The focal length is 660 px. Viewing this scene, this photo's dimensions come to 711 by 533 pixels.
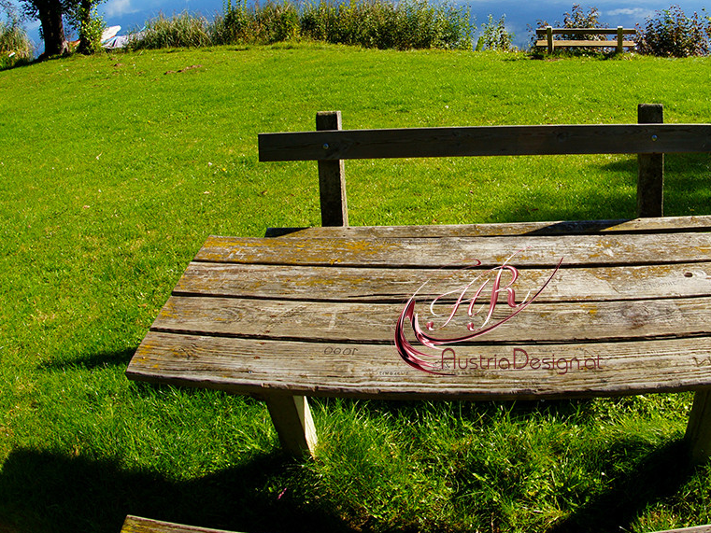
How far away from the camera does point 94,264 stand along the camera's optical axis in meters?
6.31

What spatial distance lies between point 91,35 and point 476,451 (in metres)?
23.9

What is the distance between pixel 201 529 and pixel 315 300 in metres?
0.95

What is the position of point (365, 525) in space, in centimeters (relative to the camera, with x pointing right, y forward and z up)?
(8, 335, -120)

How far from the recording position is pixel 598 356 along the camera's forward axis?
2.46 meters

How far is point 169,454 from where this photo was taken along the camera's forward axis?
12.9ft

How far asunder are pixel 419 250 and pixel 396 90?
9089mm

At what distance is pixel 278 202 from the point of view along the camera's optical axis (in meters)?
7.07

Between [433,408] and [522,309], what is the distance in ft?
3.99

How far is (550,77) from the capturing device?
12151 millimetres

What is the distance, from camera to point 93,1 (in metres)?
23.8

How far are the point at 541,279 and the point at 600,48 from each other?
1648cm

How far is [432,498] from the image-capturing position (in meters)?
3.35

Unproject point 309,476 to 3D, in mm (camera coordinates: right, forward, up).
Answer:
(-187, 3537, -1018)

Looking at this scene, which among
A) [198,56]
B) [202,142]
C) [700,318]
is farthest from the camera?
[198,56]

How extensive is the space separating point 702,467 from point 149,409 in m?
3.08

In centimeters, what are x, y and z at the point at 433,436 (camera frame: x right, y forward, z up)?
(44, 363, -89)

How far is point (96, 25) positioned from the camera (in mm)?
23903

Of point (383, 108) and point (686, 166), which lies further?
point (383, 108)

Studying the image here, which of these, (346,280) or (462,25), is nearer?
(346,280)

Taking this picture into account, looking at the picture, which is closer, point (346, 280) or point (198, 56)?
point (346, 280)

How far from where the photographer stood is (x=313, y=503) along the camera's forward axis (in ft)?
11.3

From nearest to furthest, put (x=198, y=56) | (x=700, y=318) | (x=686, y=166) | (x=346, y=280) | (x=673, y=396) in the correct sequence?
1. (x=700, y=318)
2. (x=346, y=280)
3. (x=673, y=396)
4. (x=686, y=166)
5. (x=198, y=56)
